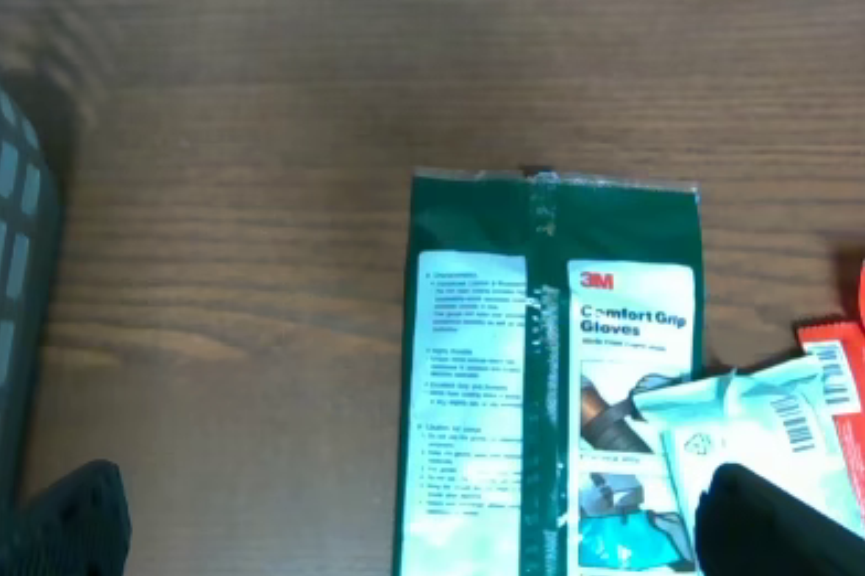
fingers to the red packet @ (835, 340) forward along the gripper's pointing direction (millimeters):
201
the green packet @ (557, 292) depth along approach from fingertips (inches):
9
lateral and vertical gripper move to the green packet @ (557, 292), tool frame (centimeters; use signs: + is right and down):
(+7, +9)
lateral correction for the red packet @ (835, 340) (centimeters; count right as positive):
+19
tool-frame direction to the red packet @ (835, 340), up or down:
down
